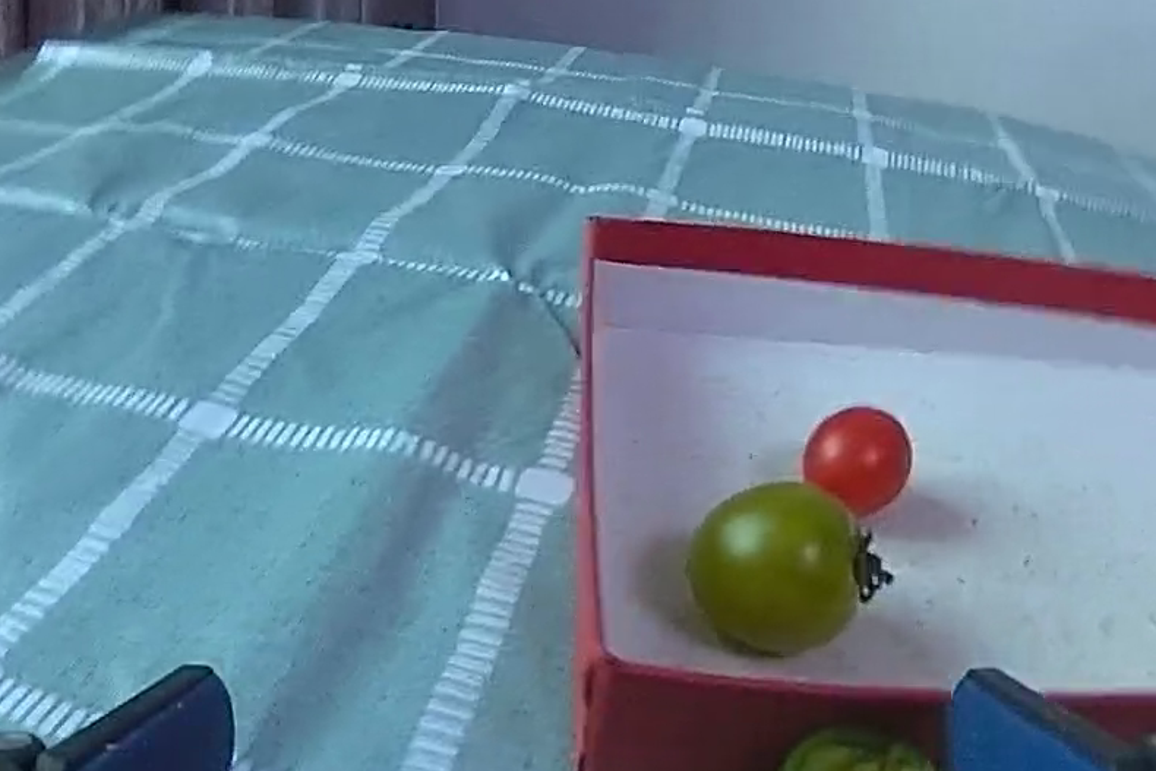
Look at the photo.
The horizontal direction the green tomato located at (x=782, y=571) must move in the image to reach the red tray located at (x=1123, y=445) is right.
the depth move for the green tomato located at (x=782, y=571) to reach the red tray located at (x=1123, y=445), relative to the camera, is farther
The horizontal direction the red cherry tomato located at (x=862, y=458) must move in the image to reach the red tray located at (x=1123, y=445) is right.
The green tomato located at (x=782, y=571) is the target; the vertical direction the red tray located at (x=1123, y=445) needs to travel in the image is down.
